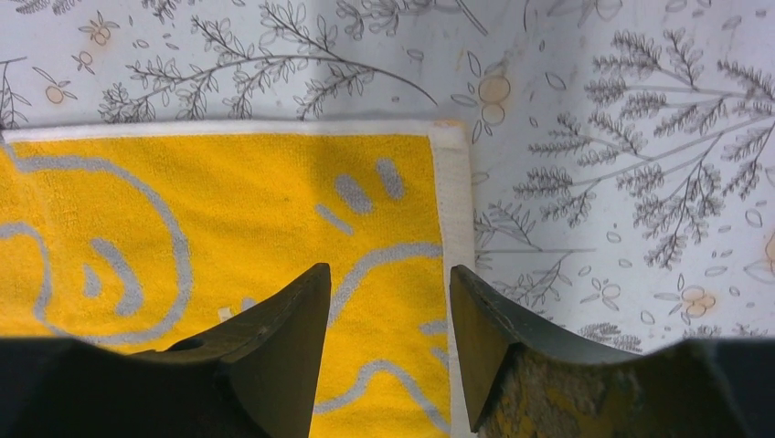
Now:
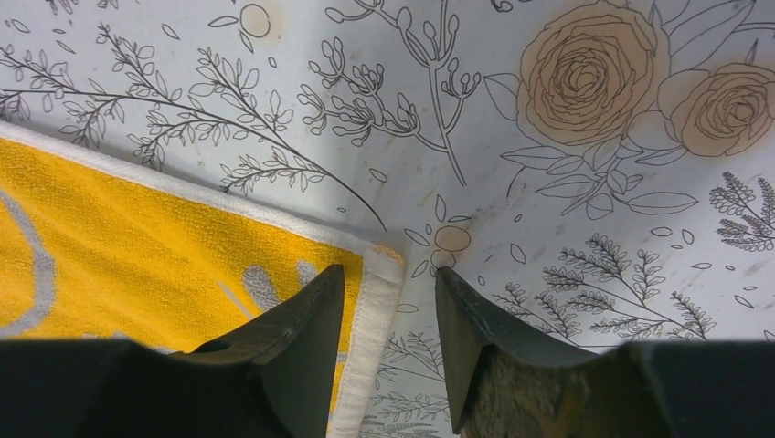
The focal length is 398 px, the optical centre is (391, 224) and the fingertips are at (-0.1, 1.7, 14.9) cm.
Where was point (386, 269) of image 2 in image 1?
[450, 138]
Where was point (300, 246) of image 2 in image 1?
[374, 145]
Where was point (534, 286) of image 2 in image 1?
[582, 108]
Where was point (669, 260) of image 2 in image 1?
[697, 30]
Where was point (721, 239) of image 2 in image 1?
out of view
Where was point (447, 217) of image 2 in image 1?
[482, 70]
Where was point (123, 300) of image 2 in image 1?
[245, 257]
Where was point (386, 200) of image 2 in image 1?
[428, 75]
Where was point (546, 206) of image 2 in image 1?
[561, 25]
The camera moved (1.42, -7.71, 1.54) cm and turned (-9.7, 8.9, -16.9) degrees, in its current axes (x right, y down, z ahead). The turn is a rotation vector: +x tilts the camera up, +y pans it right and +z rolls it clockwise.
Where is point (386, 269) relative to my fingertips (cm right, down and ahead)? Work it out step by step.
Same point in image 1: (450, 138)
Lens distortion: small
Corrected for the turn = (450, 138) rotated by (9.7, -8.9, 16.9) degrees = (423, 80)
Disparity in y = 80 - 269 = -189 px
Pixels from centre = 80 - 224 = -144 px
Depth = (focal length × move down - pixels from centre × move ahead) / disparity = (398 × (-7.71) - (-144) × 1.54) / (-189) = (-3068.58 - (-221.76)) / (-189) = -2846.82 / (-189) = 15.1 cm
Right of the camera = (x - centre x) × depth / focal length = (386 - 391) × 15.1 / 398 = -0.2 cm
Down from the camera = (y - centre y) × depth / focal length = (269 - 224) × 15.1 / 398 = 1.7 cm
From the fingertips = (right, down, depth) - fingertips = (-0.2, 1.7, 15.1) - (-0.1, 1.7, 14.9) = (-0.1, 0.0, 0.2) cm
Between the fingers? yes
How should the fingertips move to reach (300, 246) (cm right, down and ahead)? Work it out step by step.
Same point in image 1: (374, 145)
Lens distortion: small
Corrected for the turn = (374, 145) rotated by (9.7, -8.9, 16.9) degrees = (345, 60)
Disparity in y = 60 - 246 = -186 px
Pixels from centre = 60 - 224 = -164 px
Depth = (focal length × move down - pixels from centre × move ahead) / disparity = (398 × (-7.71) - (-164) × 1.54) / (-186) = (-3068.58 - (-252.56)) / (-186) = -2816.02 / (-186) = 15.1 cm
Right of the camera = (x - centre x) × depth / focal length = (300 - 391) × 15.1 / 398 = -3.5 cm
Down from the camera = (y - centre y) × depth / focal length = (246 - 224) × 15.1 / 398 = 0.8 cm
From the fingertips = (right, down, depth) - fingertips = (-3.5, 0.8, 15.1) - (-0.1, 1.7, 14.9) = (-3.4, -0.9, 0.2) cm
Between the fingers? maybe
